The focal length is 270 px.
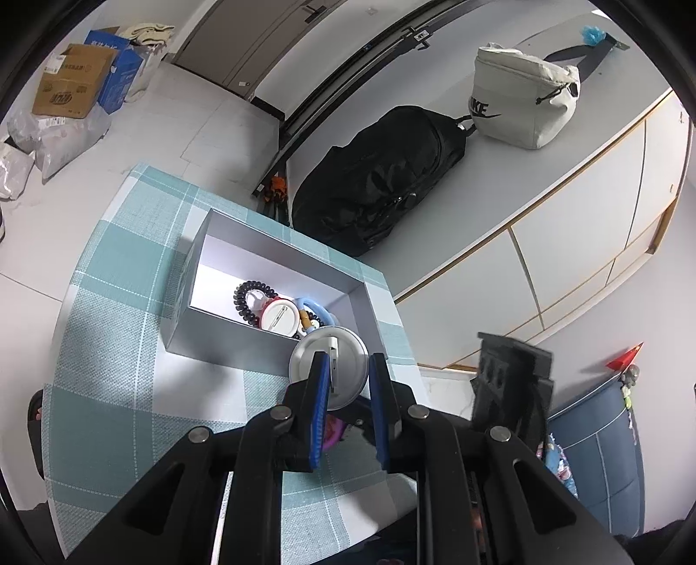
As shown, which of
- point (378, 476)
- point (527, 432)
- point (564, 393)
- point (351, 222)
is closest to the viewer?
point (527, 432)

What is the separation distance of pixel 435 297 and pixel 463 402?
4.063 feet

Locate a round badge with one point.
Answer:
(329,361)

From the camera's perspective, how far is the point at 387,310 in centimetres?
43.9

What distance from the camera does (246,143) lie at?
1319 millimetres

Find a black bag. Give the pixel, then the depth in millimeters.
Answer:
[374, 183], 509 millimeters

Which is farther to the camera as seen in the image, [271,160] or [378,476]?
[271,160]

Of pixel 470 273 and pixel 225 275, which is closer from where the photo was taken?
pixel 225 275

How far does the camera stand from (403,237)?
0.607 m

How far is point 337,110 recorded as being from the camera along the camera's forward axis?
1124 mm

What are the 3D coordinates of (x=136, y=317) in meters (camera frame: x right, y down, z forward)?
(-0.153, 0.015, 0.150)

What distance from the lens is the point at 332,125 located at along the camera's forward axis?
3.605 feet

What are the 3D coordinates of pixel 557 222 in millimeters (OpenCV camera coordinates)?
(492, -173, 465)

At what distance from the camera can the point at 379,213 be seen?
54.8 cm

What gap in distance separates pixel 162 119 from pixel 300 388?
147.9 cm

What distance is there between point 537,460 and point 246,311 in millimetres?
231

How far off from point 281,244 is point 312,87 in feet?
7.720

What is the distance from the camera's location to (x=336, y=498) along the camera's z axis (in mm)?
182

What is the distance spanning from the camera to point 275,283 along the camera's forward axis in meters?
0.266
